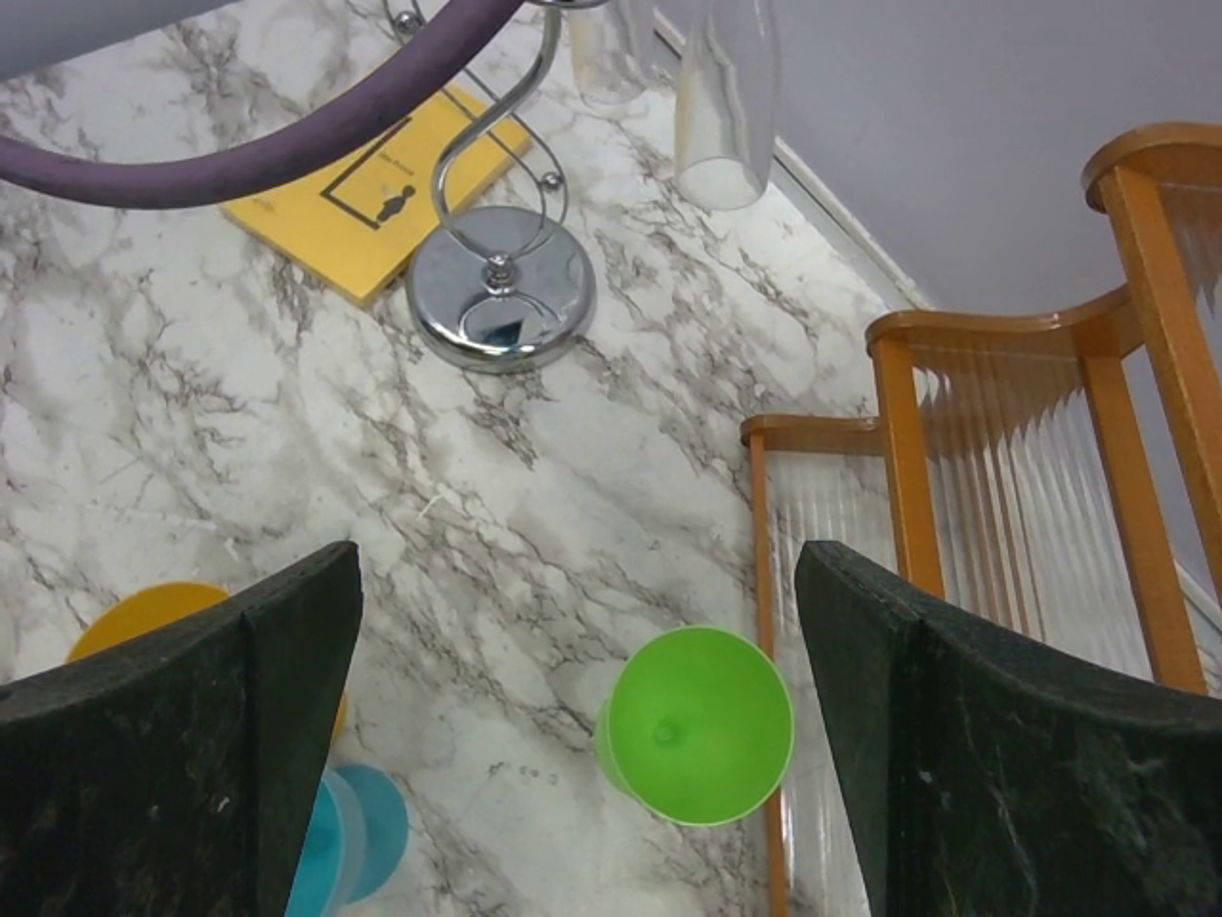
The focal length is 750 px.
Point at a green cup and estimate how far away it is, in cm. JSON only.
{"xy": [694, 736], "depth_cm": 40.8}
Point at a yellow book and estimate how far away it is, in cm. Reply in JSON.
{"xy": [350, 220], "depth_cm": 59.6}
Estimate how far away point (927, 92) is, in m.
0.547
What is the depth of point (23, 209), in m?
0.591
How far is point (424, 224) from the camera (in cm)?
59.9
